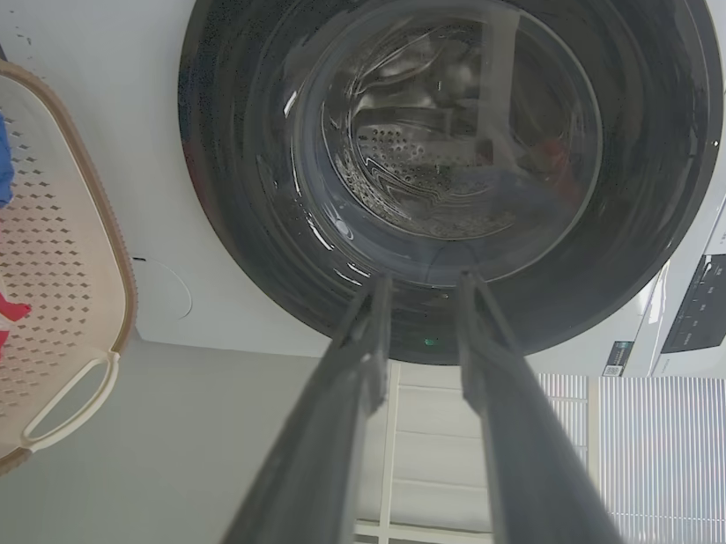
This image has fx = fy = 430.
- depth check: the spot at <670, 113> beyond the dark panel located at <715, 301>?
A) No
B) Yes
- A)
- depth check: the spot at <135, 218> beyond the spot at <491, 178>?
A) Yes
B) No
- A)
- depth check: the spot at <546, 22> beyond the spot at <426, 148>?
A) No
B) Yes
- A)
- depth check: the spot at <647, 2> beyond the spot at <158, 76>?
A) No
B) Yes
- A)
